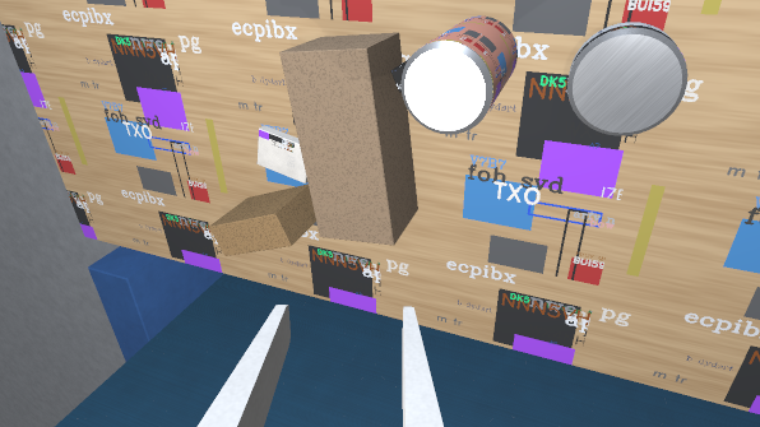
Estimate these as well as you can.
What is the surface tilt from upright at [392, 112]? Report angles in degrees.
approx. 0 degrees
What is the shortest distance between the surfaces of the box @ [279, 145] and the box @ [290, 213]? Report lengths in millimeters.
approx. 5mm
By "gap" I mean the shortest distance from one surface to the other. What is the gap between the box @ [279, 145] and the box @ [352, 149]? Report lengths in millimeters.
approx. 33mm
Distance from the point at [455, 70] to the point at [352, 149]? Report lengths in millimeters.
approx. 147mm
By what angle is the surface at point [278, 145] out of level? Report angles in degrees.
approx. 0 degrees
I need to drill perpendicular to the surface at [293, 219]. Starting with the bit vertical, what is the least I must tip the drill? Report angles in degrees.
approx. 90 degrees
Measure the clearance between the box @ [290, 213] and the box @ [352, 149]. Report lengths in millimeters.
approx. 42mm
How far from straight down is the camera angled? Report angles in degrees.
approx. 39 degrees
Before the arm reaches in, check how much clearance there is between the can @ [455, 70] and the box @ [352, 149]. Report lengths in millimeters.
approx. 43mm
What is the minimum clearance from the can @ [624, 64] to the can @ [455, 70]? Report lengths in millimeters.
approx. 45mm
